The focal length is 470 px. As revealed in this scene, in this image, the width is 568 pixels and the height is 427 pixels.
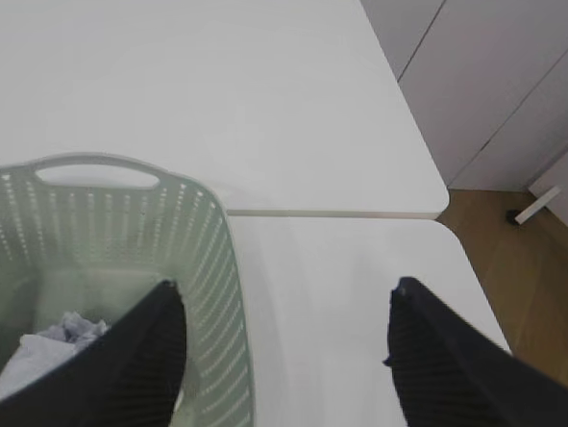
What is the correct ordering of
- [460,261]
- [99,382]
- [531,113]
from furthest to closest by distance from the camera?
[531,113] > [460,261] > [99,382]

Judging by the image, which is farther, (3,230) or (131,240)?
(131,240)

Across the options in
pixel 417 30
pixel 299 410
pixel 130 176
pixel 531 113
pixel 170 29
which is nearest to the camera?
pixel 299 410

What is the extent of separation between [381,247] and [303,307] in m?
0.100

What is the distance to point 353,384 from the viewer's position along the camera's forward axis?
0.345 m

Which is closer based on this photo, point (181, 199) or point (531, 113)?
point (181, 199)

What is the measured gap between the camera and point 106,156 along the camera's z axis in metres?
0.276

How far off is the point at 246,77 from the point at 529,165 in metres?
1.298

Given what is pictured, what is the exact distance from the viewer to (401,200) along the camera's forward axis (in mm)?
465

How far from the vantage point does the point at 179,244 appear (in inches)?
13.15

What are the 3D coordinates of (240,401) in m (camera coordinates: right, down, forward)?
(-0.022, 0.096, 0.247)

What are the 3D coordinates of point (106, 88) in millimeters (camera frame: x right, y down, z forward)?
(-170, -119, 451)

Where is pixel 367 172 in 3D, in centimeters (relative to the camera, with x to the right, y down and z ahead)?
(8.5, -4.1, 47.6)

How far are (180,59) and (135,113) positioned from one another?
0.329 ft

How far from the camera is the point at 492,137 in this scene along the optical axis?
4.400 feet

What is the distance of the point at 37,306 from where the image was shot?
317 mm

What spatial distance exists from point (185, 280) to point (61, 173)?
14.1cm

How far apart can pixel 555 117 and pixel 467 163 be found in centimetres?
26.2

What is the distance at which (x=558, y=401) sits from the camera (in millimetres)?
69

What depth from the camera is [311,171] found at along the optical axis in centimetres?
45.6

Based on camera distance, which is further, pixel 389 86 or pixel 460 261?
pixel 389 86

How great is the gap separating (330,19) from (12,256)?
0.498 meters

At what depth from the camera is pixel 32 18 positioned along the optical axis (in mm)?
480
